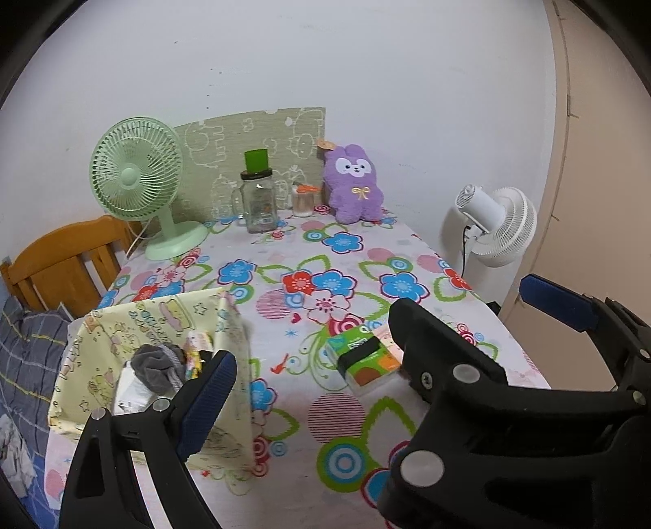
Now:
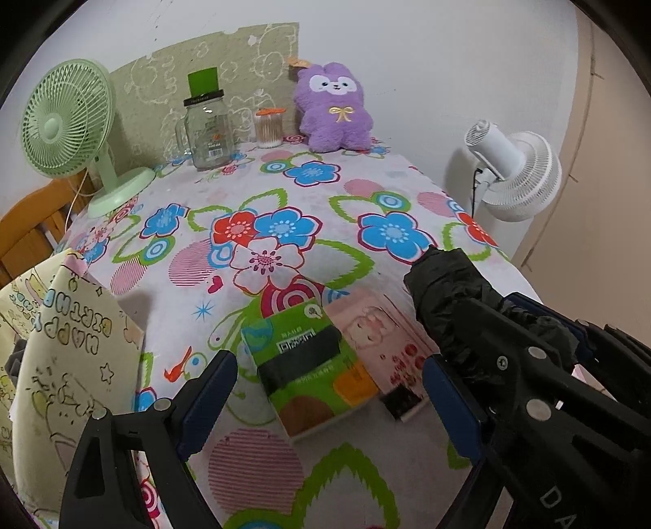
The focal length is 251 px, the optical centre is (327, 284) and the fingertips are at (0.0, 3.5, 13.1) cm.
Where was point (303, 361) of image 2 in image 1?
[363, 352]
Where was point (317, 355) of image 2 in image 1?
[369, 349]
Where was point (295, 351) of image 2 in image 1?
[358, 348]
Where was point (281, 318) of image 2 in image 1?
[347, 333]
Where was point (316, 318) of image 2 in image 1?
[366, 332]
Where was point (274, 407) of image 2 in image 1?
[350, 374]
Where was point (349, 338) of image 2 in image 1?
[383, 342]
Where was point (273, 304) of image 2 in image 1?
[336, 329]
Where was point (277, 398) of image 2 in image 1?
[351, 369]
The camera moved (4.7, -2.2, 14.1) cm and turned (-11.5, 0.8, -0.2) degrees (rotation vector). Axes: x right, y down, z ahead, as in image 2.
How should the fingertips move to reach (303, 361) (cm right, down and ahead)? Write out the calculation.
Match in image 1: (363, 352)
Lens distortion: small
With the camera's turn undone = (363, 352) rotated by (11.5, -0.8, 0.2) degrees = (358, 300)
Shift in y = 300 - 361 = -61 px
Pixels from centre = 300 - 284 = 16 px
Depth = (focal length · move down - pixels from centre · move ahead) / shift = (251 · (-2.2) - 16 · 14.1) / (-61) = (-552.2 - 225.6) / (-61) = -777.8 / (-61) = 12.8 cm
Right of the camera ≈ -1.3 cm
Down from the camera ≈ 4.1 cm
From the fingertips = (right, down, depth) - fingertips = (-1.3, 4.1, 12.8) - (0.0, 3.5, 13.1) = (-1.3, 0.6, -0.3) cm
Would closing now pinch that exact spot? yes
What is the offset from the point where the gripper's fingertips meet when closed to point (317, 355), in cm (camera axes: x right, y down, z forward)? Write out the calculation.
Match in image 1: (369, 349)
Lens distortion: small
With the camera's turn undone = (369, 349) rotated by (11.5, -0.8, 0.2) degrees = (364, 297)
Shift in y = 297 - 355 = -58 px
Pixels from centre = 297 - 284 = 13 px
Depth = (focal length · move down - pixels from centre · move ahead) / shift = (251 · (-2.2) - 13 · 14.1) / (-58) = (-552.2 - 183.3) / (-58) = -735.5 / (-58) = 12.7 cm
Right of the camera = (x - centre x) · depth / focal length = (317 - 327) · 12.7 / 251 = -0.5 cm
Down from the camera = (y - centre y) · depth / focal length = (355 - 284) · 12.7 / 251 = 3.6 cm
From the fingertips = (right, down, depth) - fingertips = (-0.5, 3.6, 12.7) - (0.0, 3.5, 13.1) = (-0.5, 0.1, -0.4) cm
Would closing now pinch that exact spot? yes
